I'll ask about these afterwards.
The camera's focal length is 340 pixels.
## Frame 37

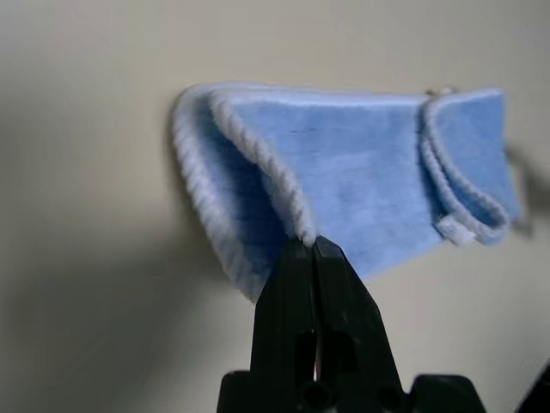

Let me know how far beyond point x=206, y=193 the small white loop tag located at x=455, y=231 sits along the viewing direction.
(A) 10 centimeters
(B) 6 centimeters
A

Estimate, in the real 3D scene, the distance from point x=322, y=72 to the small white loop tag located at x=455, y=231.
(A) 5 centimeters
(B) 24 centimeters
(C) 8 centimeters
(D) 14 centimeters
D

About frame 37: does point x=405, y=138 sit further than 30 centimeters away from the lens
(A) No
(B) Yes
A

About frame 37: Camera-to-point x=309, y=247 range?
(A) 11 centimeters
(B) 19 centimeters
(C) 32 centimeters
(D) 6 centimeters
A

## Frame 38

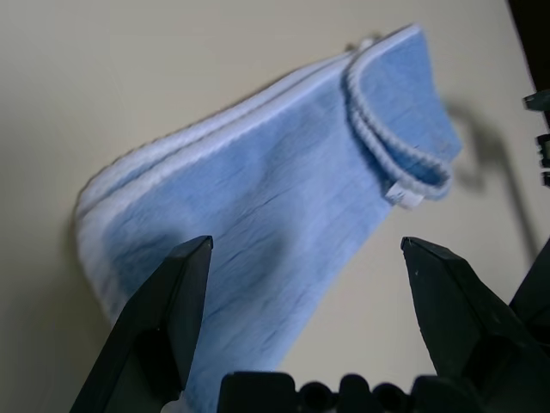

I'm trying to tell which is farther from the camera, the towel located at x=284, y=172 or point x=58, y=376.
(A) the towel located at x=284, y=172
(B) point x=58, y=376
A

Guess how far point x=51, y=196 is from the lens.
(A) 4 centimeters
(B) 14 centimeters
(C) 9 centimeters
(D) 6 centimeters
B

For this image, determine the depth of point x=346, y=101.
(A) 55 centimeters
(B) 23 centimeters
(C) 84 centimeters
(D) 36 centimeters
B

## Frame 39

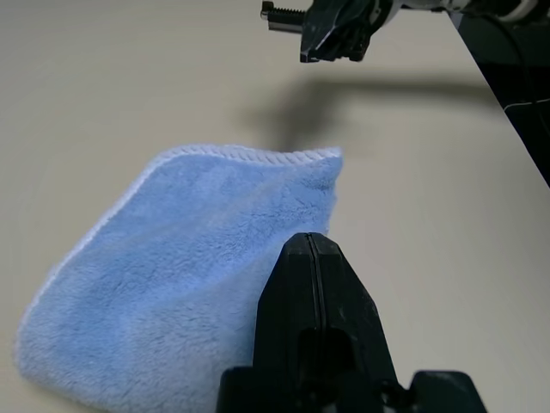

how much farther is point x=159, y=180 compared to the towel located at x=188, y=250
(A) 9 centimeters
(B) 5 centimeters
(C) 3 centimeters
C

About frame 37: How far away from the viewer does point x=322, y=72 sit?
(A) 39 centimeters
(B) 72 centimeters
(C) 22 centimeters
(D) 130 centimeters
C

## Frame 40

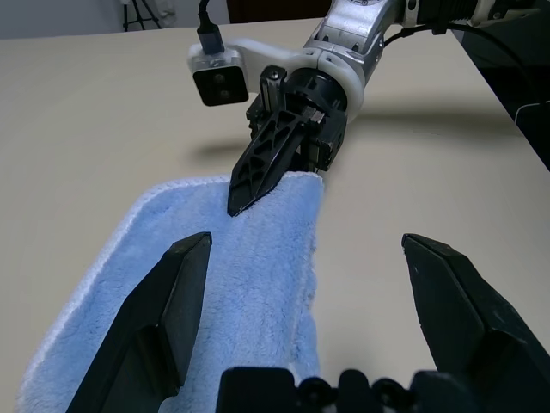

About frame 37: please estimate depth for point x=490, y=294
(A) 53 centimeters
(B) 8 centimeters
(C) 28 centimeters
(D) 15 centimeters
C

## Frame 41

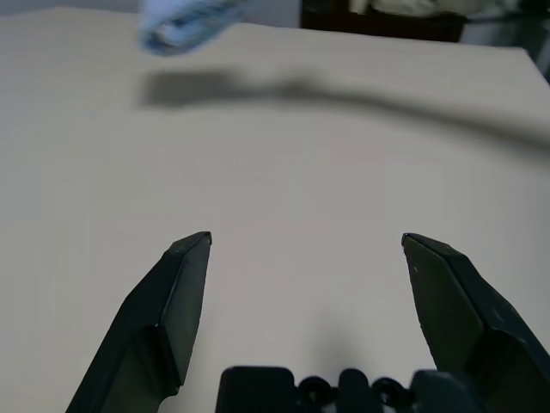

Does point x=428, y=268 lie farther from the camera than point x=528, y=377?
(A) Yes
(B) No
A

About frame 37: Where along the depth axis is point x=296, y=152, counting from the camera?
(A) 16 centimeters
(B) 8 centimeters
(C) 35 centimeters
A

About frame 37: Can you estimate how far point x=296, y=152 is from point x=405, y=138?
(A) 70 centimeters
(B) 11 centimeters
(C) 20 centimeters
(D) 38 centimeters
B

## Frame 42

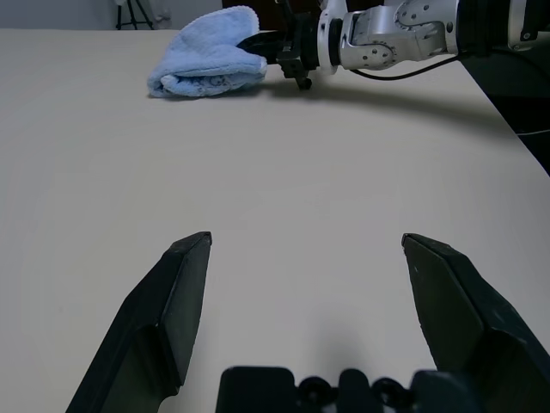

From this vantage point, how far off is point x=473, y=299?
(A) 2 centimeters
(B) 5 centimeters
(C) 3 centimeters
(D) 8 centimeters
D

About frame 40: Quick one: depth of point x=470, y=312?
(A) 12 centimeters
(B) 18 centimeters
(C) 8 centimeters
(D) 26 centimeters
C

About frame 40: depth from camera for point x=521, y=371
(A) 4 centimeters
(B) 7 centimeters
B

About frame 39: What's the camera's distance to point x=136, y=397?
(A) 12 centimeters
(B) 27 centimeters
A

